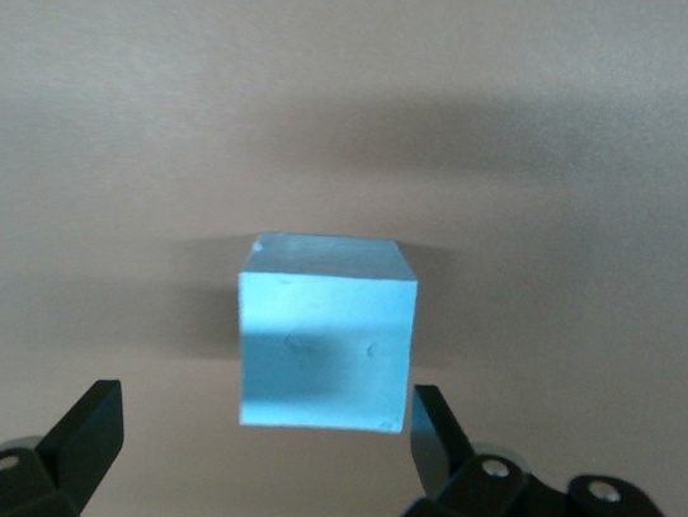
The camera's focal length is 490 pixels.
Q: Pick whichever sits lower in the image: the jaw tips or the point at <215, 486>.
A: The point at <215, 486>.
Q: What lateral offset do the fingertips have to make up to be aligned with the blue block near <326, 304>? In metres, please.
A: Right 0.02 metres.
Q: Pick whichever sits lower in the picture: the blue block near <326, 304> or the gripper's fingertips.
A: The gripper's fingertips.
